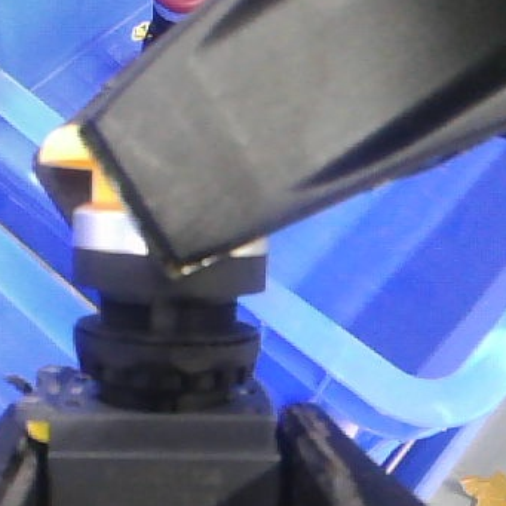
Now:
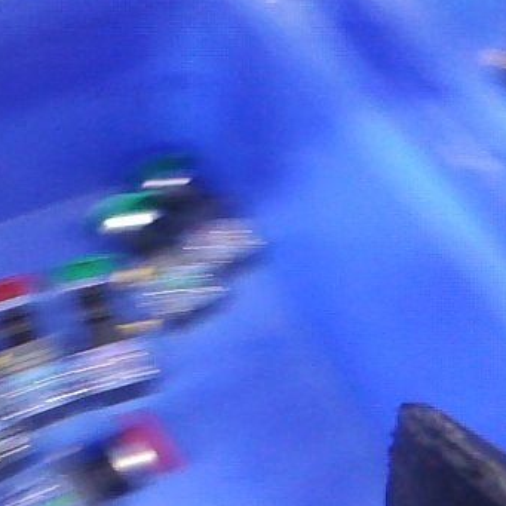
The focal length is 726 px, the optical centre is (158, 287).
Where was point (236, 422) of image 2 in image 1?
out of view
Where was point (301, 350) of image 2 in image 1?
out of view
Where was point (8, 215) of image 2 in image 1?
out of view
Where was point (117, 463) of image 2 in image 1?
out of view
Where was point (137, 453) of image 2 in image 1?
out of view
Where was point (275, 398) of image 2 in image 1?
out of view
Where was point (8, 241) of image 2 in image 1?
out of view
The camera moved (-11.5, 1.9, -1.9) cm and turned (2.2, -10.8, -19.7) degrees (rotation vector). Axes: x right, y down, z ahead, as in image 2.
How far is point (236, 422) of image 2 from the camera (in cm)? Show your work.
Same point in image 1: out of view, so can't triangulate
Depth ≈ 38.6 cm
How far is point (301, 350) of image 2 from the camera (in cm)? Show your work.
Same point in image 1: out of view, so can't triangulate
Depth ≈ 40.6 cm
